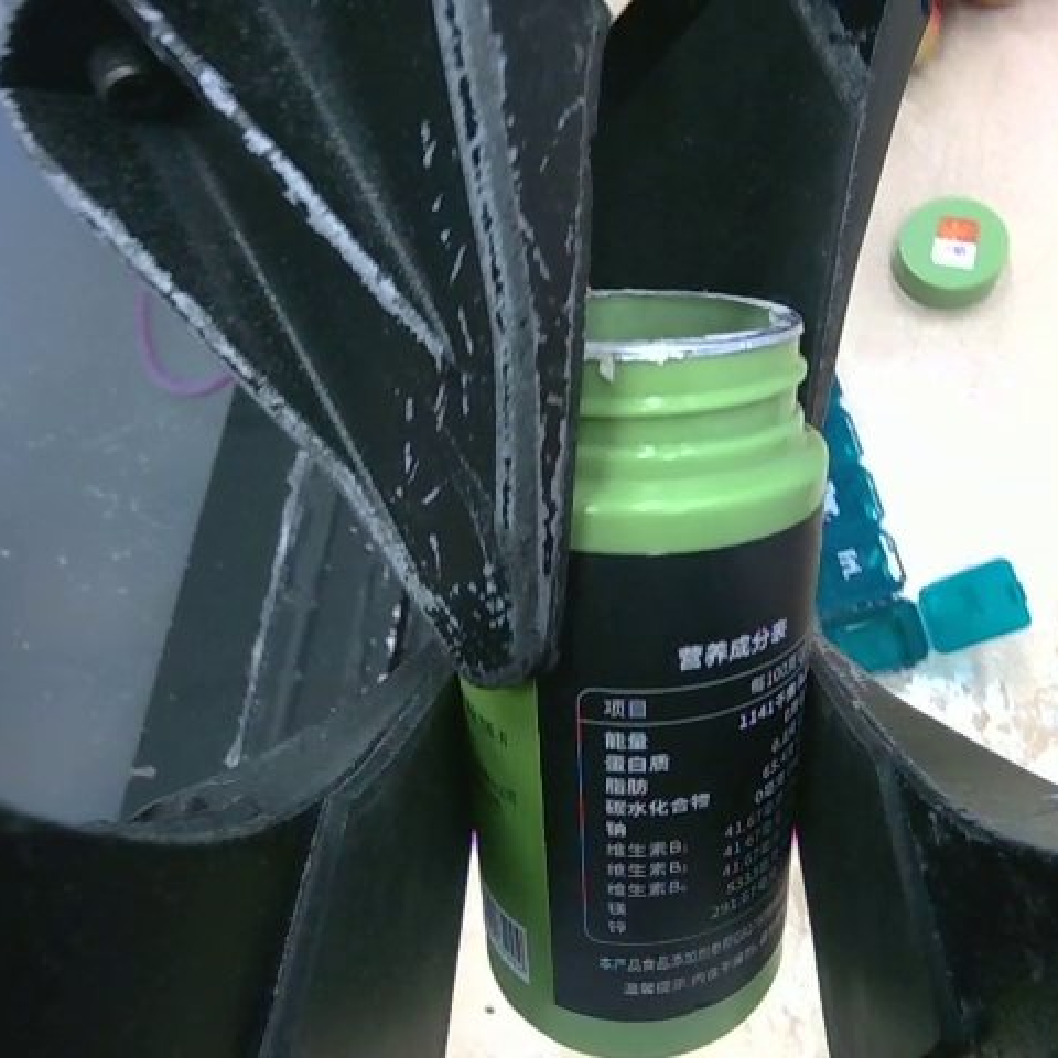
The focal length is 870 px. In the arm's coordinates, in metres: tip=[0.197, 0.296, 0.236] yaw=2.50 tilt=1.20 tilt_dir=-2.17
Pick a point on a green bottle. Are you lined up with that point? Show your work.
Green bottle: at (635, 792)
Spot straight below the gripper: (637, 646)
Error right in the picture: about 0.006 m
Error up in the picture: about -0.026 m
Picture right, in the arm's axes = (cos(yaw), sin(yaw)) = (cos(2.50), sin(2.50)) = (-0.801, 0.598)
Picture up, in the arm's axes = (-sin(yaw), cos(yaw)) = (-0.598, -0.801)
Move = error right * picture right + error up * picture up = 0.006 * (-0.801, 0.598) + (-0.026) * (-0.598, -0.801) = (0.011, 0.024) m
Goal = tip + move = (0.197, 0.296) + (0.011, 0.024) = (0.208, 0.320) m
Length of the move = sqrt(0.011^2 + 0.024^2) = 0.026 m
Lined up (within 0.02 m)? 0.026 >= 0.02, so no
